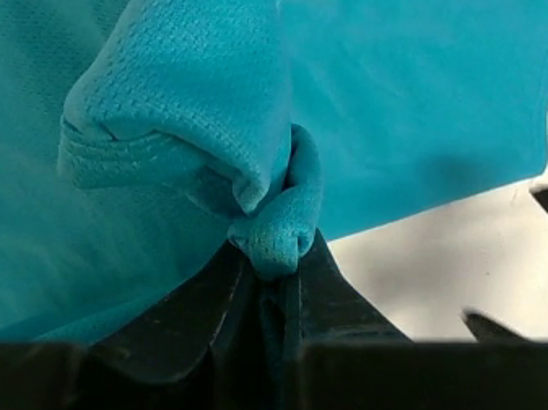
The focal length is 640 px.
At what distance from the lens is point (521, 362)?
1.34 inches

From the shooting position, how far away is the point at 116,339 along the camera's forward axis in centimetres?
8.3

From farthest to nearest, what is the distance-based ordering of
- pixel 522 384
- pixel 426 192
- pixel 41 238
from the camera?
pixel 426 192 > pixel 41 238 > pixel 522 384

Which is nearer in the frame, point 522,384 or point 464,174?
point 522,384

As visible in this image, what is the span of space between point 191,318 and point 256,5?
5.9cm

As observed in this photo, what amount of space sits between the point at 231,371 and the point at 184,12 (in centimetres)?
6.0

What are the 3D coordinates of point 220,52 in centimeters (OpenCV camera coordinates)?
(-0.9, -2.7, 11.1)

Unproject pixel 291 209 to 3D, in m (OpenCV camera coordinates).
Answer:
(0.003, 0.001, 0.118)

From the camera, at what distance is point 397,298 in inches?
18.07

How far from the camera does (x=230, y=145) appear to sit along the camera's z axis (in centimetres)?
11.1

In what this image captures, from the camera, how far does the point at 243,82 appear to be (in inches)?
4.51

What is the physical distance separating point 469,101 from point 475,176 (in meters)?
0.065

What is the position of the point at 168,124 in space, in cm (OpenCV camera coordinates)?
(-1.8, -1.4, 10.7)

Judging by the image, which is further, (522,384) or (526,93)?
(526,93)

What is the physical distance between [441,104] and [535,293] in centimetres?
32.8

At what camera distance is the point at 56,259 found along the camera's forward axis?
20.4 cm

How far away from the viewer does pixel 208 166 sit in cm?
11.8

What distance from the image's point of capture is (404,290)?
46.2 cm

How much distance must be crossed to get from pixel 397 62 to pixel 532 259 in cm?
33.1

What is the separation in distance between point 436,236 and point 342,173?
14.2 centimetres

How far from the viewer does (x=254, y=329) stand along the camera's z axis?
10.6 centimetres

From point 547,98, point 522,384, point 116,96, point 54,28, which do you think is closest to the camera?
point 522,384

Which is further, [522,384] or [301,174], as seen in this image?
[301,174]
